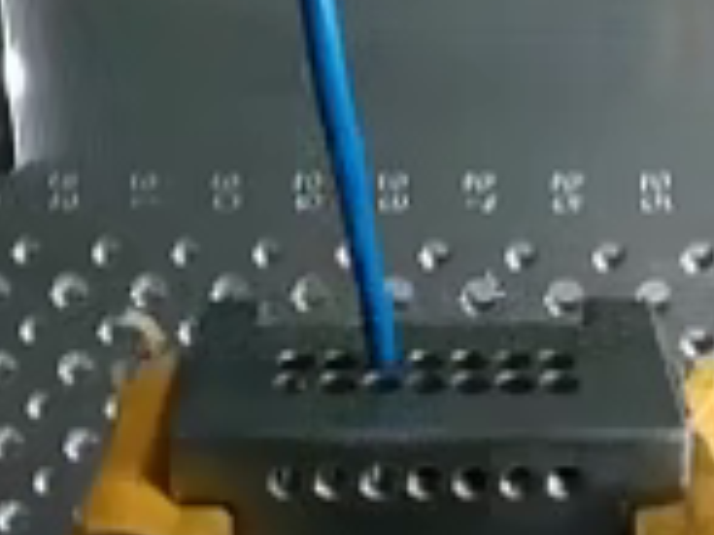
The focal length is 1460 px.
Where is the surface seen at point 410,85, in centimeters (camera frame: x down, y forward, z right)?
(-4.1, 32.8, 1.2)

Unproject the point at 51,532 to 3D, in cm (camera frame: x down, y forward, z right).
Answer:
(6.7, 37.7, -7.7)

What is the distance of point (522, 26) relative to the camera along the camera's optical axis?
0.32m

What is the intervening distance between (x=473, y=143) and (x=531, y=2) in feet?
0.11

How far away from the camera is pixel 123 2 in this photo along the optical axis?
33.4cm

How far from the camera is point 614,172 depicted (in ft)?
1.07

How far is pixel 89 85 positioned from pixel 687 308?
14.7 centimetres

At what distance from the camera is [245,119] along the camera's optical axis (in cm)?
33.7

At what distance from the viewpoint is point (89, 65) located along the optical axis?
13.39 inches

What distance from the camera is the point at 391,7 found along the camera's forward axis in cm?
32.4

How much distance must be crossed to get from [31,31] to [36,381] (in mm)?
87

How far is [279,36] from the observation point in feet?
1.08

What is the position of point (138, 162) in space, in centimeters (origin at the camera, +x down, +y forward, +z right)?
(-2.5, 34.5, -5.1)

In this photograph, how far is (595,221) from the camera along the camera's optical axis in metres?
0.33

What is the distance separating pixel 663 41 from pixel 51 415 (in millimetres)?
174

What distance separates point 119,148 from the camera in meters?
0.34

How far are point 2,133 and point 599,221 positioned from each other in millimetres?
140
